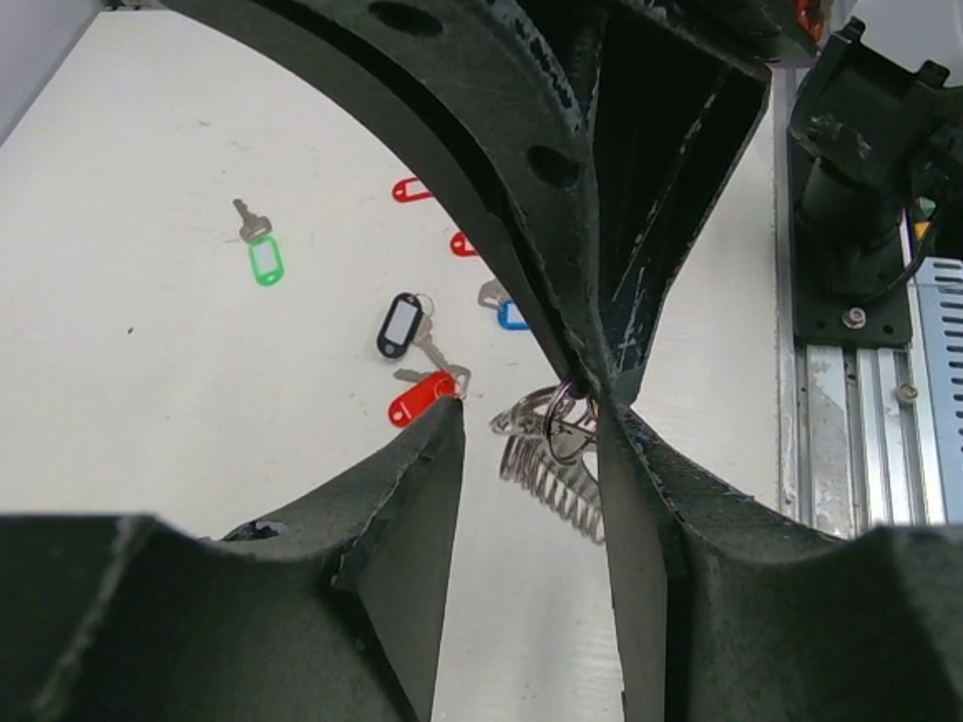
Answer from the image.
> Scanning the photo from top to bottom, which of the green-tagged key at x=263, y=249 or the red-tagged key at x=400, y=410 would you reach first?
the green-tagged key
> In standard image coordinates, where y grows downward, which of the green-tagged key at x=263, y=249 or the red-tagged key at x=400, y=410 has the smaller y value?
the green-tagged key
